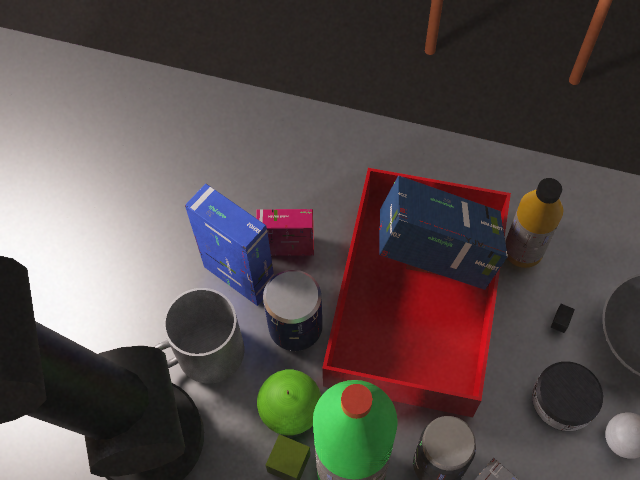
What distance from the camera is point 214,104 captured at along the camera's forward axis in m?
1.386

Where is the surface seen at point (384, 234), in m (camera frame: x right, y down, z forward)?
(0.083, -0.007, 1.135)

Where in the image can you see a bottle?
(354, 432)

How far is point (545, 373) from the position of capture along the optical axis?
3.759 feet

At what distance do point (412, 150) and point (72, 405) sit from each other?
679 mm

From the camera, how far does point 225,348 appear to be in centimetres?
110.0

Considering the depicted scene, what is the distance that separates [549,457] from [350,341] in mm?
296

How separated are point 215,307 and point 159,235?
0.175 m

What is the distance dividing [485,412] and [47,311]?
613mm

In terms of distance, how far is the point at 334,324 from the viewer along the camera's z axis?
1138mm

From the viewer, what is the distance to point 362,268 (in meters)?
1.252

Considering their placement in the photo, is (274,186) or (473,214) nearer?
(473,214)

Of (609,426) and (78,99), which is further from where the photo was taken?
(78,99)

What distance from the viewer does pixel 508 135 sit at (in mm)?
2219

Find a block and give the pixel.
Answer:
[562, 318]

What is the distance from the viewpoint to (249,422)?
1.159 metres

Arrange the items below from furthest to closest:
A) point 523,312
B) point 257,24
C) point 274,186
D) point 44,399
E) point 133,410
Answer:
1. point 257,24
2. point 274,186
3. point 523,312
4. point 133,410
5. point 44,399

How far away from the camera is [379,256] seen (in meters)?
1.260

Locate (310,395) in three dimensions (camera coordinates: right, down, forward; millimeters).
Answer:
(-12, 193, 1104)
